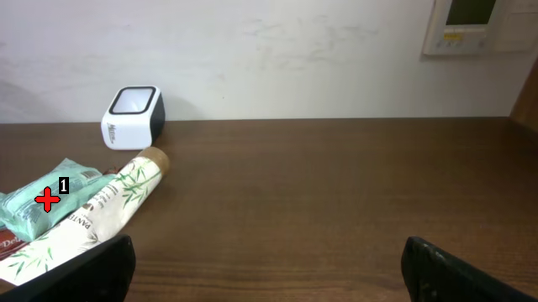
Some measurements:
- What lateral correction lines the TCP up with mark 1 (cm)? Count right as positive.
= -24.1
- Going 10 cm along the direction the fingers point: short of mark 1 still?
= Yes
